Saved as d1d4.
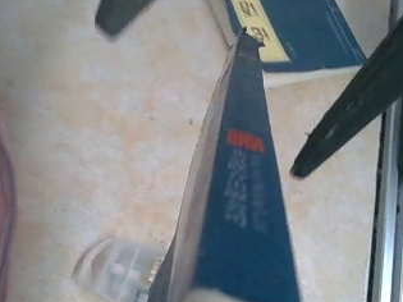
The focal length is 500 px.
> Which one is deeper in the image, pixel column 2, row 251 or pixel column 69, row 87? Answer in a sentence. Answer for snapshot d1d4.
Checking pixel column 69, row 87 against pixel column 2, row 251, the farther from the camera turns out to be pixel column 69, row 87.
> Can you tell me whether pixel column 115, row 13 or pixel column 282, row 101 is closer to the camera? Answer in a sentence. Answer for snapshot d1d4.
In the comparison between pixel column 115, row 13 and pixel column 282, row 101, the closer to the camera is pixel column 115, row 13.
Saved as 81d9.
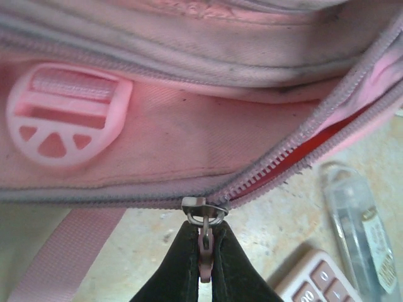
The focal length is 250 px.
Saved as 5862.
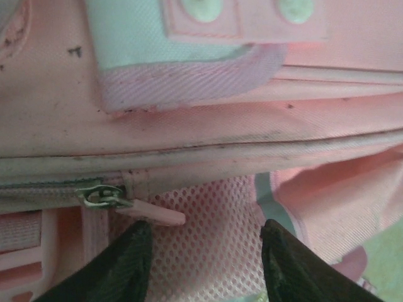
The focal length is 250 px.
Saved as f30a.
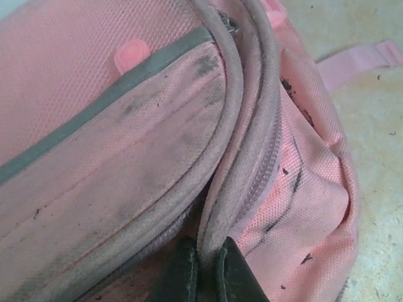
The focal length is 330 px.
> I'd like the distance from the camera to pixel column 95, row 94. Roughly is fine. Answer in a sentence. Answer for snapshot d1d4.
Looking through the camera, pixel column 95, row 94 is about 39 cm away.
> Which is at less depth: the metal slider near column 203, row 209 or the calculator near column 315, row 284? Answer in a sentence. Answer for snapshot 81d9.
Of the calculator near column 315, row 284 and the metal slider near column 203, row 209, the one nearer the lens is the metal slider.
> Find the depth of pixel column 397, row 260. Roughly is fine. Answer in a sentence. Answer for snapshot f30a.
Measured from the camera, pixel column 397, row 260 is 23 cm away.
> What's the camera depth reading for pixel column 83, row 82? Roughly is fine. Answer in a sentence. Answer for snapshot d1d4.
The camera sees pixel column 83, row 82 at a depth of 39 cm.
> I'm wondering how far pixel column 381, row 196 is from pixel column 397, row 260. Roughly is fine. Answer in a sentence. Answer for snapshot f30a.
Between pixel column 397, row 260 and pixel column 381, row 196, the distance is 5 cm.
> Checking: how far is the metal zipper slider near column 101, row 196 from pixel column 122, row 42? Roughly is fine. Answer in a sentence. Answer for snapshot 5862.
Going straight from the metal zipper slider near column 101, row 196 to pixel column 122, row 42 covers 5 cm.
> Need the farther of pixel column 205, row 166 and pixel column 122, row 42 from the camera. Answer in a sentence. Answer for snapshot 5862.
For pixel column 205, row 166 versus pixel column 122, row 42, the deeper object is pixel column 205, row 166.
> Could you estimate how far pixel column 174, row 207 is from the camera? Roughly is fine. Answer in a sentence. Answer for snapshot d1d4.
Pixel column 174, row 207 has a depth from the camera of 37 cm.
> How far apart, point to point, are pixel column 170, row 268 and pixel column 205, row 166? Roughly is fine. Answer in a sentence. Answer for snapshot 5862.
As the crow flies, pixel column 170, row 268 to pixel column 205, row 166 is 4 cm.
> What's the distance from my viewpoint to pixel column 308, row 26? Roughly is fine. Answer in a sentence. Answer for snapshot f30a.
The range from the camera to pixel column 308, row 26 is 29 cm.
